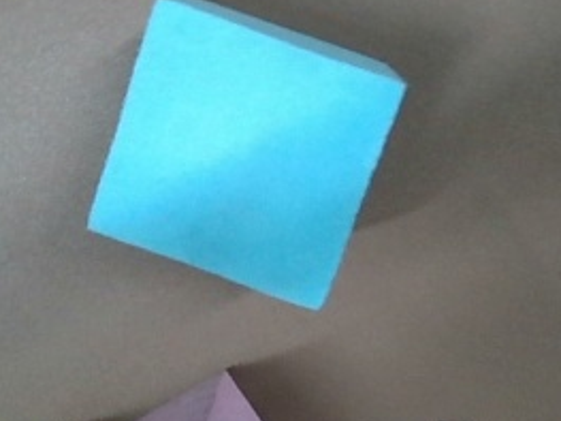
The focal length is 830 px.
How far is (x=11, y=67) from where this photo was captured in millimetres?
251

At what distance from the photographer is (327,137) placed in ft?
0.63

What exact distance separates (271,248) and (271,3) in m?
0.08

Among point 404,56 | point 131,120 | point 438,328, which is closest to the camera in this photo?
point 131,120

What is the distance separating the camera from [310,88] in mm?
189

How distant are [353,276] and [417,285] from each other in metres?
0.02

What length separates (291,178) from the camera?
0.639ft

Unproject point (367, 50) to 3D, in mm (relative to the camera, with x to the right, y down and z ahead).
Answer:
(26, -48, 244)

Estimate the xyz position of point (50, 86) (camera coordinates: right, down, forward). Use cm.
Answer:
(-7.2, -3.9, 25.2)

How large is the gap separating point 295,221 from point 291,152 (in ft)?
0.05

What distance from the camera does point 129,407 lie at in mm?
280

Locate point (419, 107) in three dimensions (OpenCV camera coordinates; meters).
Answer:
(0.041, -0.031, 0.248)

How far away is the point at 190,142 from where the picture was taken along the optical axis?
0.19m

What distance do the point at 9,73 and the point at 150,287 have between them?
0.08m

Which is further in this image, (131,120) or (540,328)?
(540,328)

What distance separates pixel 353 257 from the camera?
0.26 m

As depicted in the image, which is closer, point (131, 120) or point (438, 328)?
point (131, 120)

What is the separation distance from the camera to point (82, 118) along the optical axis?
0.835 feet

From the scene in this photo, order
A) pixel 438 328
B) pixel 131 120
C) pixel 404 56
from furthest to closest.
pixel 438 328 > pixel 404 56 > pixel 131 120

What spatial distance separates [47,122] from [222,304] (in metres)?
0.08

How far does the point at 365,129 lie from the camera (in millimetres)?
191

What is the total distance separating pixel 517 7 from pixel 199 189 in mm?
111
